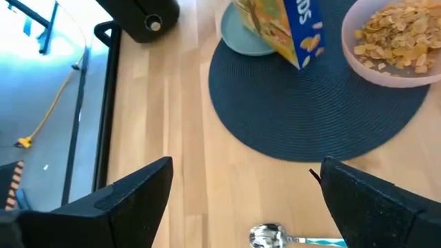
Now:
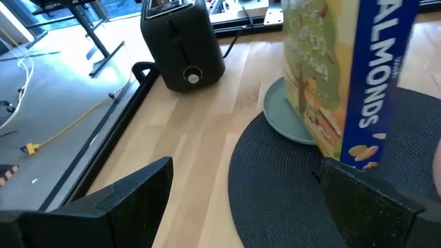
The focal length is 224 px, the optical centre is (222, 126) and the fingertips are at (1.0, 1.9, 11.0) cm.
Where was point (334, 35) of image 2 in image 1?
out of view
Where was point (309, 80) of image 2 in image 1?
[255, 1]
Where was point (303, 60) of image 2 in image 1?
out of view
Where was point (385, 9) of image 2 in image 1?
out of view
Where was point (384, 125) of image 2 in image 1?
[317, 16]
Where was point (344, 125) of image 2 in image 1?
[289, 26]
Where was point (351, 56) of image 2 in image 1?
out of view
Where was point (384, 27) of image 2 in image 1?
out of view
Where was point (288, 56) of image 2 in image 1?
out of view
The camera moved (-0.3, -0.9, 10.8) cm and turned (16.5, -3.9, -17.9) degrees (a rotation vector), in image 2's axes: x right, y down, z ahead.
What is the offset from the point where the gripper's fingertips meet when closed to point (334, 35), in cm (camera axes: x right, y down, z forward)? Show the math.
In image 1: out of view, so can't triangulate
Depth by eye: about 19.3 cm
Right of the camera = (x - centre x) * depth / focal length = (334 - 222) * 19.3 / 224 = 9.7 cm
Down from the camera = (y - centre y) * depth / focal length = (35 - 126) * 19.3 / 224 = -7.8 cm
From the fingertips = (right, down, depth) - fingertips = (9.7, -7.8, 19.3) - (1.0, 1.9, 11.0) = (8.7, -9.7, 8.3) cm
Between the fingers? no
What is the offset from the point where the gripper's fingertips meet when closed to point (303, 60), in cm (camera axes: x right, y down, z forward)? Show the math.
In image 1: out of view, so can't triangulate
Depth by eye: about 27.8 cm
Right of the camera = (x - centre x) * depth / focal length = (303 - 222) * 27.8 / 224 = 10.1 cm
Down from the camera = (y - centre y) * depth / focal length = (60 - 126) * 27.8 / 224 = -8.2 cm
From the fingertips = (right, down, depth) - fingertips = (10.1, -8.2, 27.8) - (1.0, 1.9, 11.0) = (9.1, -10.1, 16.8) cm
Between the fingers? no
